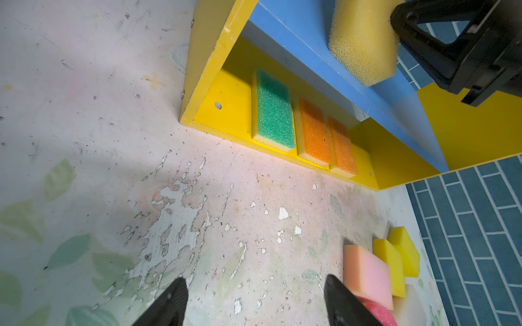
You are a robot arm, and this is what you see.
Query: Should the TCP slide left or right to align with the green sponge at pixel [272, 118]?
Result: right
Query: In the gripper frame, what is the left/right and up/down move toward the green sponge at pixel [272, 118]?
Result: 0.03 m right, 0.04 m up
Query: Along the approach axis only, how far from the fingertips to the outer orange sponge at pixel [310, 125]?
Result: roughly 0.27 m
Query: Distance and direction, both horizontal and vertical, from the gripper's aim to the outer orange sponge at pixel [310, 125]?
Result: 0.11 m right, 0.02 m up
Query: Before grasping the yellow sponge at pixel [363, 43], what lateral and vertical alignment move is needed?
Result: 0.09 m right, 0.11 m up
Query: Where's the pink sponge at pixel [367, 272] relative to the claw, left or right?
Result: right
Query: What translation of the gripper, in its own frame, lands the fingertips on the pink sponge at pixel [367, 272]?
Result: 0.19 m right, 0.18 m down, 0.14 m forward
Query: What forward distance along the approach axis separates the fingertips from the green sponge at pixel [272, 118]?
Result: roughly 0.22 m
